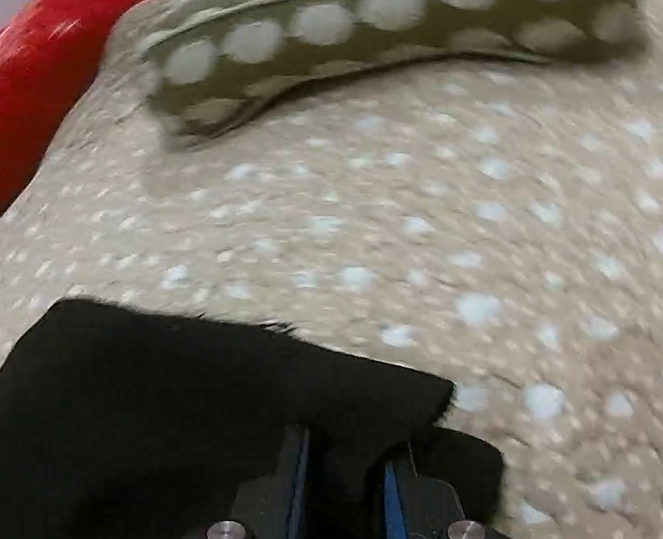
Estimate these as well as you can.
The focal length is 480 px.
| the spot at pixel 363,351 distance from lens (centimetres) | 18.9 |
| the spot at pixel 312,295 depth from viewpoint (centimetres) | 22.0 |
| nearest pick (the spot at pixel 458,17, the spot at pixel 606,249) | spot at pixel 606,249 |
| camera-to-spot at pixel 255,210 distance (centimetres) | 28.3 |
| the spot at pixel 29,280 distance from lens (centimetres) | 34.2 |
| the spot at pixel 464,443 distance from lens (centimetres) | 12.6 |
